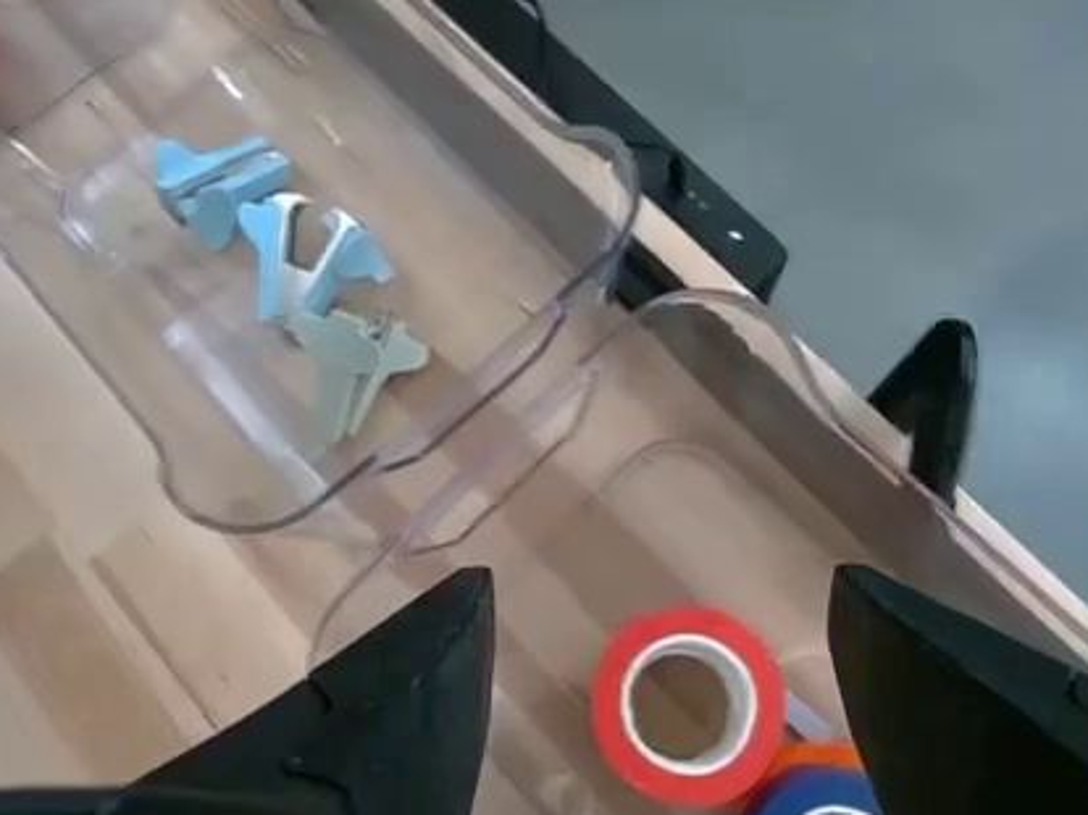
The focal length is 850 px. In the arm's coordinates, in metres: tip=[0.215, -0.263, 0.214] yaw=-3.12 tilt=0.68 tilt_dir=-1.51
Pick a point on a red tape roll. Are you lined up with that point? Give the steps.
Red tape roll: pixel (687, 695)
Where the gripper would land if lowered straight down: (642, 680)
Offset right in the picture: about 0.018 m
Offset up in the picture: about -0.002 m
Picture right, in the arm's axes = (cos(yaw), sin(yaw)) = (cos(-3.12), sin(-3.12)) = (-1.000, -0.022)
Picture up, in the arm's axes = (-sin(yaw), cos(yaw)) = (0.022, -1.000)
Move = offset right * picture right + offset up * picture up = 0.018 * (-1.000, -0.022) + (-0.002) * (0.022, -1.000) = (-0.018, 0.002) m
Goal = tip + move = (0.215, -0.263) + (-0.018, 0.002) = (0.197, -0.261) m
Distance to move = sqrt((-0.018)^2 + 0.002^2) = 0.018 m
Lined up (within 0.02 m)? 0.018 < 0.02, so yes
